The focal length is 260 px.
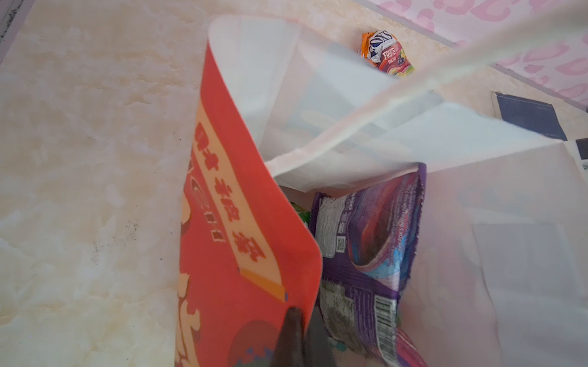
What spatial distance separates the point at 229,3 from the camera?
0.383 meters

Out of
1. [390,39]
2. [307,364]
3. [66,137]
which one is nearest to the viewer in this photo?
[307,364]

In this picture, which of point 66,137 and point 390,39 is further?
point 390,39

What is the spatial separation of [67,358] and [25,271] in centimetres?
8.7

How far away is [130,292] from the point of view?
0.280m

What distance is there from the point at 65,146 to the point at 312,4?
398 millimetres

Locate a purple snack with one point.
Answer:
(373, 230)

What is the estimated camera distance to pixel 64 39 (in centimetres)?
30.7

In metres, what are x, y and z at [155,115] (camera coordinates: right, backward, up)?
(-0.168, -0.321, 0.079)

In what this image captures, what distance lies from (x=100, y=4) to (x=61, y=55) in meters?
0.080

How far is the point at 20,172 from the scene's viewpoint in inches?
10.70

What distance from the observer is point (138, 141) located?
0.310 metres

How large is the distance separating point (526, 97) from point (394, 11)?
358 millimetres

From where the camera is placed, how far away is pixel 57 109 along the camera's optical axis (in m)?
0.292

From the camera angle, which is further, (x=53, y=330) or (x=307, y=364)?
(x=53, y=330)

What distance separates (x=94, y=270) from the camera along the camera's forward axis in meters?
0.275

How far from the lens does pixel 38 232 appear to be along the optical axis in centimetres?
26.7

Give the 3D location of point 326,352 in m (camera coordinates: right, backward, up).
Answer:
(0.009, -0.072, -0.043)
